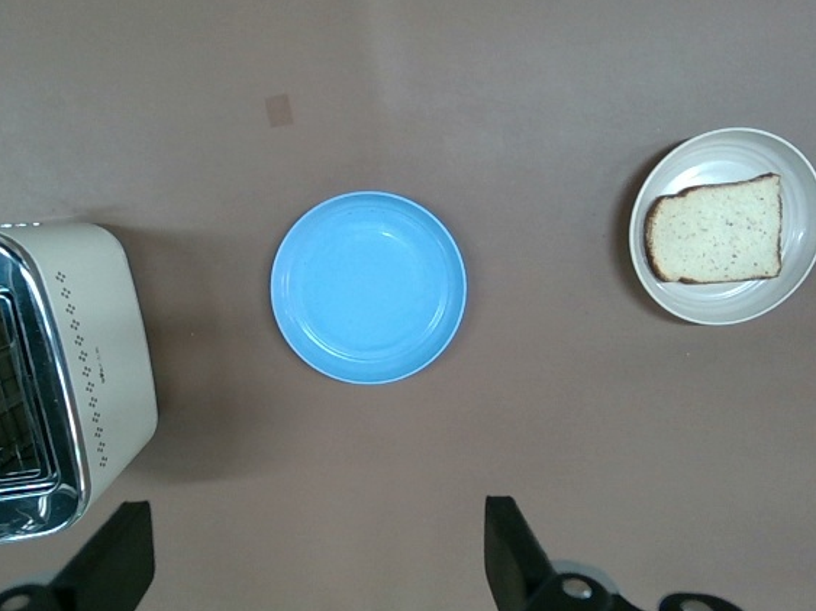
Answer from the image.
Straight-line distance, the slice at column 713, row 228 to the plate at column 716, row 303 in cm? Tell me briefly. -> Somewhere around 8.1 cm.
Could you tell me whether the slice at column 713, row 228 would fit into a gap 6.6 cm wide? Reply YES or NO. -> NO.
